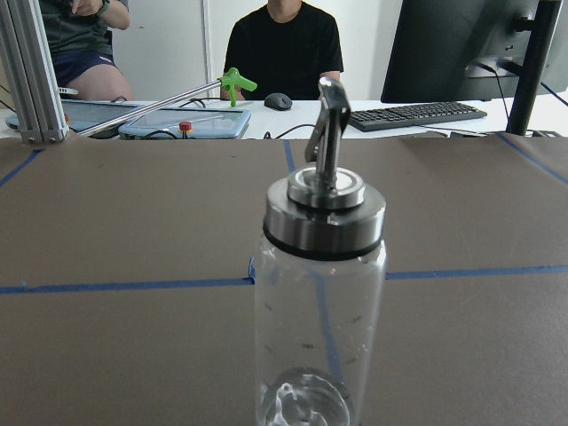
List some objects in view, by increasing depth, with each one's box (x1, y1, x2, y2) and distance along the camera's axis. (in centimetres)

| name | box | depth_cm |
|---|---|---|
| aluminum profile post | [0, 0, 68, 143] | 60.9 |
| black computer monitor | [381, 0, 568, 135] | 80.8 |
| metal rod | [78, 80, 221, 137] | 105.6 |
| black keyboard | [349, 101, 486, 131] | 120.2 |
| green plastic clamp | [218, 67, 257, 106] | 125.4 |
| black computer mouse | [264, 92, 293, 111] | 129.9 |

